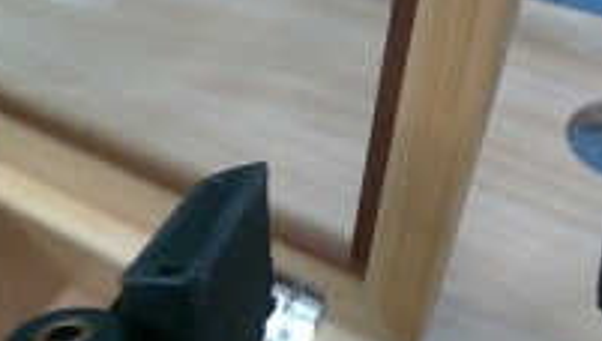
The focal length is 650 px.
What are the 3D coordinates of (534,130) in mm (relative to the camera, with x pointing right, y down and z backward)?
(114, -20, -306)

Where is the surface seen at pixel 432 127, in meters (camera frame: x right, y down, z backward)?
(0.030, -0.010, -0.143)

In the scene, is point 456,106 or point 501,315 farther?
point 501,315

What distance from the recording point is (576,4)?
124.1cm

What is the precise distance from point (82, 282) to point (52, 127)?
64mm

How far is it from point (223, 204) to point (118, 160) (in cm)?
13.8

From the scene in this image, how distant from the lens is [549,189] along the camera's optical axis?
11.19 inches

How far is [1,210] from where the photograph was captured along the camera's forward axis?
0.233 metres

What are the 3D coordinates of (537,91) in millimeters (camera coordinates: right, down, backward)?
(121, -41, -323)

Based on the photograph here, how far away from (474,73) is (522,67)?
21.9cm

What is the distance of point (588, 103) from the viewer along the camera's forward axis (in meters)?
0.313

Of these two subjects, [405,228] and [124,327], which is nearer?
[124,327]

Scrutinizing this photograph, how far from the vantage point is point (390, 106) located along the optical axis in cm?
14.6

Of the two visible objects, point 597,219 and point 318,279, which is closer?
point 318,279

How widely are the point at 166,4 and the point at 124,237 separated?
0.145 metres

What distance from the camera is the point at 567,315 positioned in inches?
9.71

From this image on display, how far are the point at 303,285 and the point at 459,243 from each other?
0.114 m

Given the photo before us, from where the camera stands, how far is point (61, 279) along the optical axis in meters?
0.267

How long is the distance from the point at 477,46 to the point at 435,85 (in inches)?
0.50

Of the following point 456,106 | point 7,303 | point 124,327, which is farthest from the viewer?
point 7,303

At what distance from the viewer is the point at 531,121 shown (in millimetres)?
310

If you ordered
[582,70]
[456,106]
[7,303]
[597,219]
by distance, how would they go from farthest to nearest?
1. [582,70]
2. [597,219]
3. [7,303]
4. [456,106]

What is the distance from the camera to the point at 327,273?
0.578ft
